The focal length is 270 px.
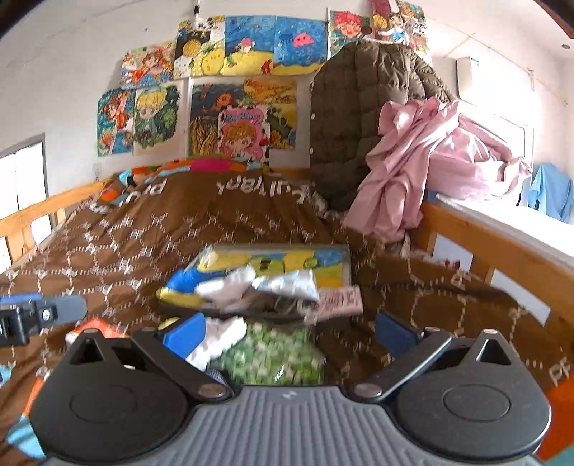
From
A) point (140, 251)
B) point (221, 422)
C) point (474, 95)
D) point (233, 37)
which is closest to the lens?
point (221, 422)

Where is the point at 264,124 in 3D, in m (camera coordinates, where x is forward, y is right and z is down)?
(1.189, -0.129, -0.606)

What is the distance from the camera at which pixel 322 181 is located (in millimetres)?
935

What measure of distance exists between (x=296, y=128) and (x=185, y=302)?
1041mm

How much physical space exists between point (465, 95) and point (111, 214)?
187.1cm

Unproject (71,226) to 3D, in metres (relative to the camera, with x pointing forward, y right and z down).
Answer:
(0.645, -0.712, -0.073)

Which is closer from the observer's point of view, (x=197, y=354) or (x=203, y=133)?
(x=197, y=354)

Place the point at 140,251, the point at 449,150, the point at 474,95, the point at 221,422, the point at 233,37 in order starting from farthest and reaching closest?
the point at 474,95, the point at 233,37, the point at 140,251, the point at 449,150, the point at 221,422

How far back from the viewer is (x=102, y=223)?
679 mm

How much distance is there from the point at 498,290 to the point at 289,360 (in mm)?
293

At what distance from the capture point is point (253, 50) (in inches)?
40.98

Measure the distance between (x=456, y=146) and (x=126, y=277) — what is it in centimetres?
86.2

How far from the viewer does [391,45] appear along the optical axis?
0.724 meters

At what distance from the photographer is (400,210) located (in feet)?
1.778

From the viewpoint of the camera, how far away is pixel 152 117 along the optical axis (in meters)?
1.107

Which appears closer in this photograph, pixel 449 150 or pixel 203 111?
pixel 449 150

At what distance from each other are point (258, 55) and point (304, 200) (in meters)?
0.880

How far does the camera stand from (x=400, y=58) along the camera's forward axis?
0.683 metres

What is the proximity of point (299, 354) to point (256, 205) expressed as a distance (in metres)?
0.539

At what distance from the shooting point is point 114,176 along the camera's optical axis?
1.051 m

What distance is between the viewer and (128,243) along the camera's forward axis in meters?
0.642

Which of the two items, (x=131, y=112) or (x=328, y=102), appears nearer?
(x=328, y=102)

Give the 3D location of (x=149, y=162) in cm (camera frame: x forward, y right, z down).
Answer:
(118.6, -73.4, -44.6)
